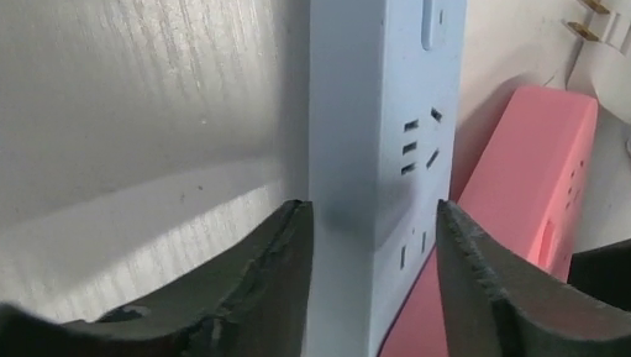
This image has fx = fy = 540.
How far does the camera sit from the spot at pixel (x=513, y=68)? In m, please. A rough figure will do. approx. 0.21 meters
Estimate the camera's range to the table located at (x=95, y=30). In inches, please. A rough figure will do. approx. 5 inches
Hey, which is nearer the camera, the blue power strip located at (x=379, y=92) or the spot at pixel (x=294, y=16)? the blue power strip located at (x=379, y=92)
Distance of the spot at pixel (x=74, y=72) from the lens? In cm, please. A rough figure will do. approx. 13 centimeters
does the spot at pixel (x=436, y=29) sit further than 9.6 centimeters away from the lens yes
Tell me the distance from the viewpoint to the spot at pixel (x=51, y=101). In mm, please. approx. 133 millimeters
